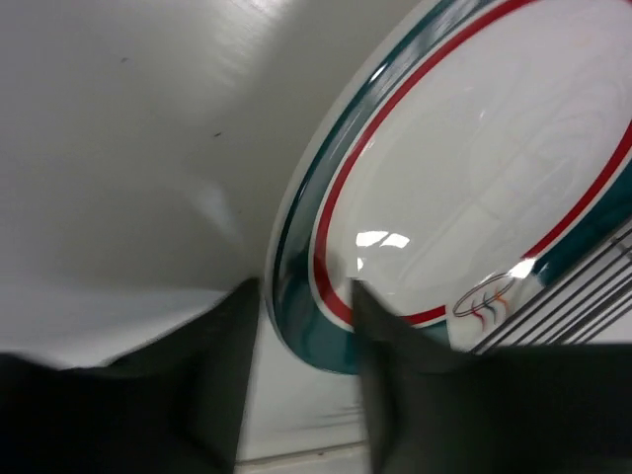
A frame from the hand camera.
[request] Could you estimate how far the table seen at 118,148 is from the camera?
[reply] Around 9.1 cm
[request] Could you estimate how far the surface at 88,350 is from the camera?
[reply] Around 12.8 cm
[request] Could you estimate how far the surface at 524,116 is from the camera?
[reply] Around 12.8 cm
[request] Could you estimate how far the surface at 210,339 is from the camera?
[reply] Around 8.6 cm
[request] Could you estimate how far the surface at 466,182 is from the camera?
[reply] Around 14.0 cm
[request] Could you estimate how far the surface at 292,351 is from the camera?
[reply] Around 17.5 cm
